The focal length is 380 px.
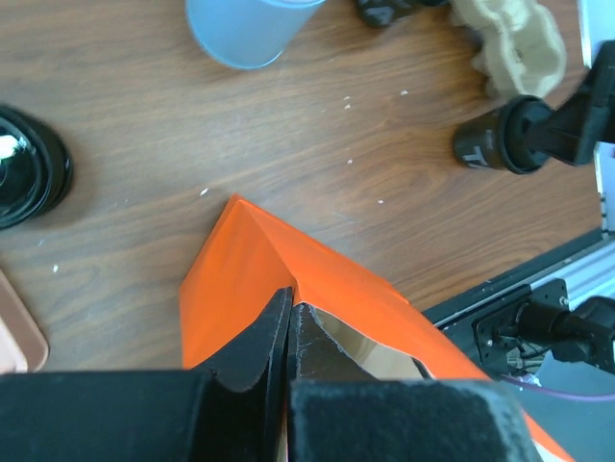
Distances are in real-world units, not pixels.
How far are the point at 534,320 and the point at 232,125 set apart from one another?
1.611ft

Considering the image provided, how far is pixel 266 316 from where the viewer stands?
11.0cm

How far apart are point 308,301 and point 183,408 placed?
9.7 cm

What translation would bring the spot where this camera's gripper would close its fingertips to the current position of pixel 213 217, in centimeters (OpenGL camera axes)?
(-9.6, 4.2, -24.3)

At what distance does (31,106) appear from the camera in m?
0.322

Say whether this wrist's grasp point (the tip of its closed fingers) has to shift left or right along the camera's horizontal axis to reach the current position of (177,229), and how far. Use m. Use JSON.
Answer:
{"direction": "left", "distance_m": 0.130}

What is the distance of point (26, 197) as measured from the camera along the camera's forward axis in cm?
26.3

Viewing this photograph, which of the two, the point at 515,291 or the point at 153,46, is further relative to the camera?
the point at 515,291

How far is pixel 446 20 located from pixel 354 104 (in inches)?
7.23

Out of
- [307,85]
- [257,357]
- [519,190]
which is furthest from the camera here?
[519,190]

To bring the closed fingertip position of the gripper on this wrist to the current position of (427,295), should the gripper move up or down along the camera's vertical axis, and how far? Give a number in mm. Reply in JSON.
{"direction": "down", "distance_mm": 59}

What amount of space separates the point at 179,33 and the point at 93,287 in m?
0.259

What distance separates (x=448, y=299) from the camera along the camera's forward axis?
1.739 feet

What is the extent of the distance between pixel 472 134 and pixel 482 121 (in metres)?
0.021

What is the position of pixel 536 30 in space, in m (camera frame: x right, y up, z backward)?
(0.286, 0.261, -0.476)

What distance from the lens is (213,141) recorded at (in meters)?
0.385

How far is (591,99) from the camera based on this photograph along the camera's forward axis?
31.2cm

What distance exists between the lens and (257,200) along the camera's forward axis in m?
0.408

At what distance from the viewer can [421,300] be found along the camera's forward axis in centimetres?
51.0

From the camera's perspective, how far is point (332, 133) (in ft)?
1.432

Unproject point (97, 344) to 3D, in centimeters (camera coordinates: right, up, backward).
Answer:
(-20.9, -10.6, -35.8)

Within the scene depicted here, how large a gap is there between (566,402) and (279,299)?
727 mm

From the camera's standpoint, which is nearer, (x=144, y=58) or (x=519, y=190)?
(x=144, y=58)

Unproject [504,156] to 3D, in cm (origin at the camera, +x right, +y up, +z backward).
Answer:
(21.6, 8.8, -42.2)

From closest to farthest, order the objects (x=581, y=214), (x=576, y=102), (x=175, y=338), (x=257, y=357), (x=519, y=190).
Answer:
(x=257, y=357), (x=576, y=102), (x=175, y=338), (x=519, y=190), (x=581, y=214)

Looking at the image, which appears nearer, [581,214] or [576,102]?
[576,102]

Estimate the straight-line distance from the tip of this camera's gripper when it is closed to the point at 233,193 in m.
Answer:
0.269
